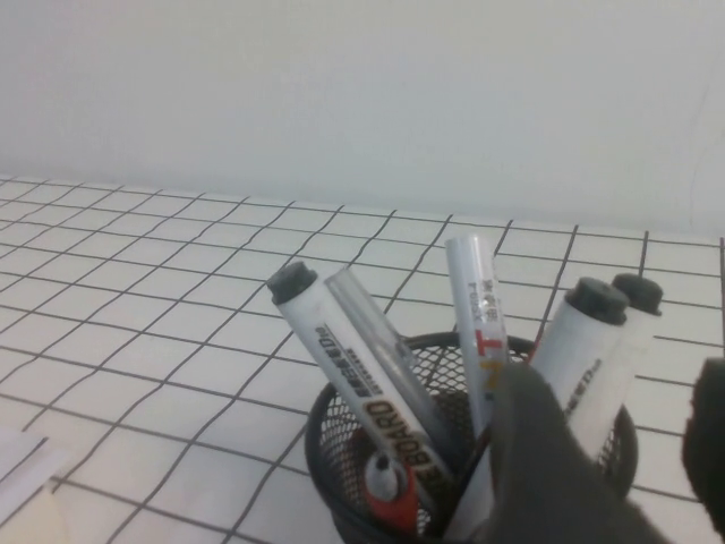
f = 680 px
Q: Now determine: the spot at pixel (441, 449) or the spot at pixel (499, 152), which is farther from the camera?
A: The spot at pixel (499, 152).
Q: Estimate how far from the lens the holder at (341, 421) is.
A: 21.5 cm.
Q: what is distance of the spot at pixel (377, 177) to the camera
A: 56.8 cm.
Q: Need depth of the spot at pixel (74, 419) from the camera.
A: 36.9 cm.
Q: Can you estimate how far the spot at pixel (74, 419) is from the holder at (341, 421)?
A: 21.4 cm.
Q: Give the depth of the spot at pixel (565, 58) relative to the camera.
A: 46.2 cm.
